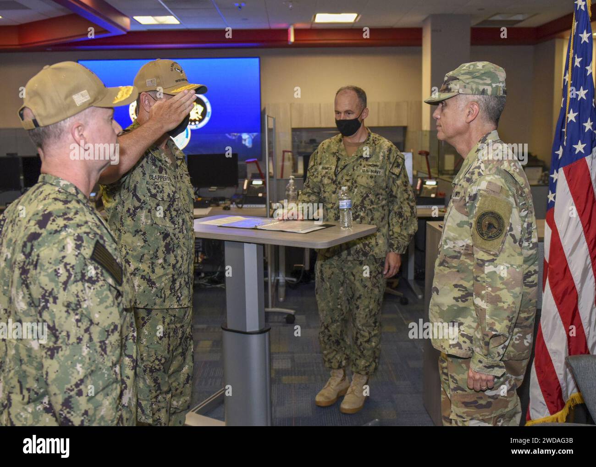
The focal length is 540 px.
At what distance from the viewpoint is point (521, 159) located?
2260mm

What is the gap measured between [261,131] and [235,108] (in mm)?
556

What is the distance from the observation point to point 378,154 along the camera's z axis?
2.86 m

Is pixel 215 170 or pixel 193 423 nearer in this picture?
pixel 193 423

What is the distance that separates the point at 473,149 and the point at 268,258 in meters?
3.25

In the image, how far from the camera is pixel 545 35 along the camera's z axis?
8.84 m

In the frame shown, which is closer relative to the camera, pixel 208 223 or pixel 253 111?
pixel 208 223

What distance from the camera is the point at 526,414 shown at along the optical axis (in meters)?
2.36

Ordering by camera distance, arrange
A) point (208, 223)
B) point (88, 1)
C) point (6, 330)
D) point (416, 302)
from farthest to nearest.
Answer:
point (88, 1)
point (416, 302)
point (208, 223)
point (6, 330)

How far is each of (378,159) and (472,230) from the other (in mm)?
1322

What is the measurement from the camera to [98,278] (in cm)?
109

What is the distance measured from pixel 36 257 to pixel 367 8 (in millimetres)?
6834

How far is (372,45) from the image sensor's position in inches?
350

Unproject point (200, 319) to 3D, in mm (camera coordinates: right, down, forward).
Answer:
(-825, 724, 4527)

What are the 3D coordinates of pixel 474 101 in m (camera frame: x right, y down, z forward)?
(0.55, -0.42, 1.69)

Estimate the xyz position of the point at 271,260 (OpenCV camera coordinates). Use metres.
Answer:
(-0.26, 0.26, 5.18)

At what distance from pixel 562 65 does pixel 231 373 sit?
28.1 feet

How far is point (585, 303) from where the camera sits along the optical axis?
7.39ft

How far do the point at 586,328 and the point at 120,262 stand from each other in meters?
1.95

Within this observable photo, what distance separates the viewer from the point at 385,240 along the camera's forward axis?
2865mm

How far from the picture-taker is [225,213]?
504cm

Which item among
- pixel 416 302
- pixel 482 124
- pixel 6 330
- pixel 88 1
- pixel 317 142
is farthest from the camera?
pixel 317 142

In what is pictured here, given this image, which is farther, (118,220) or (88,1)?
(88,1)
